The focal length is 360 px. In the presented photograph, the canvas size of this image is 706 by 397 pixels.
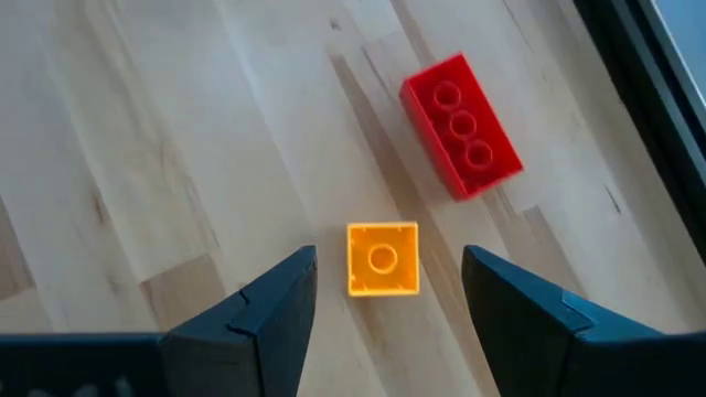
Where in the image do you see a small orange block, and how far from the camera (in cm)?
(383, 259), 16.3 cm

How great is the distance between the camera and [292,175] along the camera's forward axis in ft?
0.603

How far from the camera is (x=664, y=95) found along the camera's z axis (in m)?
0.181

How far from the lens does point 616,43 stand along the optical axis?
19.2 centimetres

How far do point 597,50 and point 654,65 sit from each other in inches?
1.14

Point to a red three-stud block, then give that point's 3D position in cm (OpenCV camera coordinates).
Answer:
[462,124], at (4.9, -3.6, 17.1)

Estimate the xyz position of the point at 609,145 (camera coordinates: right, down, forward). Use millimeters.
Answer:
(137, -30, 196)

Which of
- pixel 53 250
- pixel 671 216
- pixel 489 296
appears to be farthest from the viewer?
pixel 671 216

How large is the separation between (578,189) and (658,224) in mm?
49

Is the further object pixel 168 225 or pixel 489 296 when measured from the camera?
pixel 168 225

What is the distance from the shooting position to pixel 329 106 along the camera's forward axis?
0.188 meters

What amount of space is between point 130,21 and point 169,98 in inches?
1.83

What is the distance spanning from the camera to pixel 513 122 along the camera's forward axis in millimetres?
193

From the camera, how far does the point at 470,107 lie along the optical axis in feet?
0.557

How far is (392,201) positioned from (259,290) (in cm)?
11.9

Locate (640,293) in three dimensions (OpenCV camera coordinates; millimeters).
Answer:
(151, 51, 190)

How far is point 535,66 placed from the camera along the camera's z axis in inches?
7.73

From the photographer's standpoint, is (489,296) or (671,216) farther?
(671,216)

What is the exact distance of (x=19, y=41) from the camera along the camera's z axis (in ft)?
0.592
